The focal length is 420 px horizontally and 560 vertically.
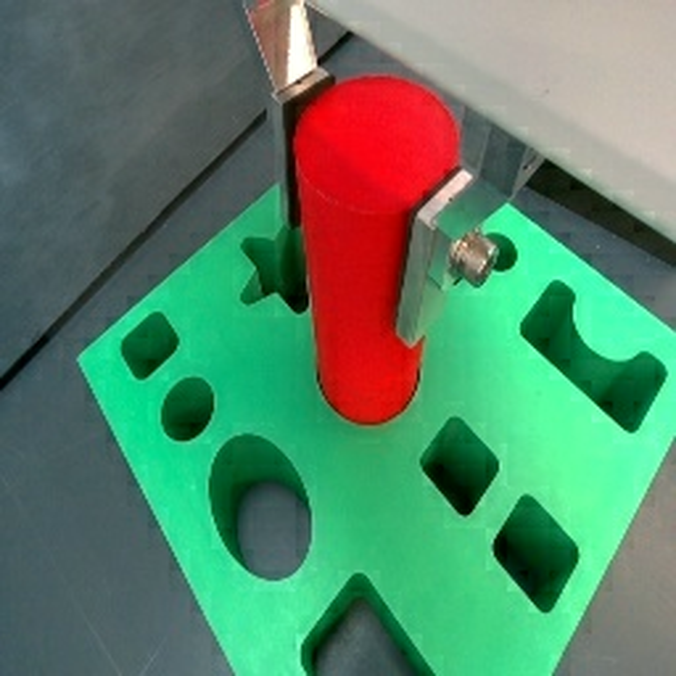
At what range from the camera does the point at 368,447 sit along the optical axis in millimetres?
191

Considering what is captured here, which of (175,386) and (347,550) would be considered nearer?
(347,550)

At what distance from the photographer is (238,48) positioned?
360 millimetres

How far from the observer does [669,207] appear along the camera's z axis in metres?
0.061

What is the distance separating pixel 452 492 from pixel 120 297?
25.1 cm

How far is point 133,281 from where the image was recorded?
30.9 centimetres

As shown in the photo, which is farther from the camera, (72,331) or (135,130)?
(135,130)

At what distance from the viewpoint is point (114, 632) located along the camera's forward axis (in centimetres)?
21.1

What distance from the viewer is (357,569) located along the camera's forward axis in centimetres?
16.9

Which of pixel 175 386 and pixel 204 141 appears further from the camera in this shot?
pixel 204 141

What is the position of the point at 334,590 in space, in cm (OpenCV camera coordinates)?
(0.2, 7.6, 16.7)

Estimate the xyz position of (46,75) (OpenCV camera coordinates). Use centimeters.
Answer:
(-19.4, -13.7, 28.0)

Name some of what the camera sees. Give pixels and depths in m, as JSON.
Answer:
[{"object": "green board", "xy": [384, 532], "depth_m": 0.175}]

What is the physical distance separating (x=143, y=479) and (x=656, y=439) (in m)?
0.234

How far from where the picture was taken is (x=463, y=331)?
213 millimetres

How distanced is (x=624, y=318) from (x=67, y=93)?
0.367 m

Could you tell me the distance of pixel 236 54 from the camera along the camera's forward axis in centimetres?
35.9

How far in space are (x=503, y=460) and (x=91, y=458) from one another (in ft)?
0.770
